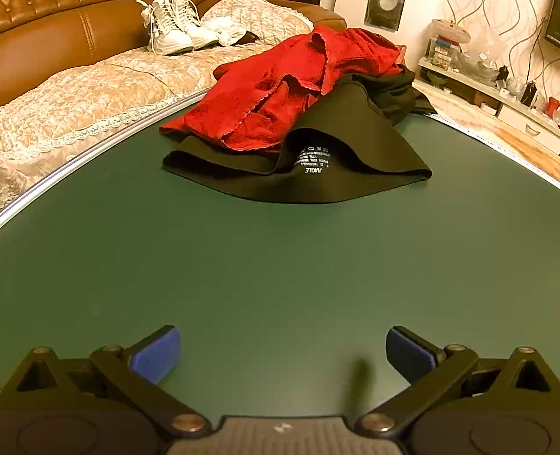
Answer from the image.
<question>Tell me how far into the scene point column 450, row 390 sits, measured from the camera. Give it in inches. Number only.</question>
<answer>2.7</answer>
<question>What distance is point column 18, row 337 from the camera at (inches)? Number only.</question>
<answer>5.9</answer>
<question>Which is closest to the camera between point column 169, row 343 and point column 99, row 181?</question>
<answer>point column 169, row 343</answer>
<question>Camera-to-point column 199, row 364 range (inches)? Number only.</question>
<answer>6.4</answer>
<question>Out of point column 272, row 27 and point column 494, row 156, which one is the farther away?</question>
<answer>point column 272, row 27</answer>
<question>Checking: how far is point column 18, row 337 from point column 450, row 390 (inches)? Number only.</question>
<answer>9.2</answer>
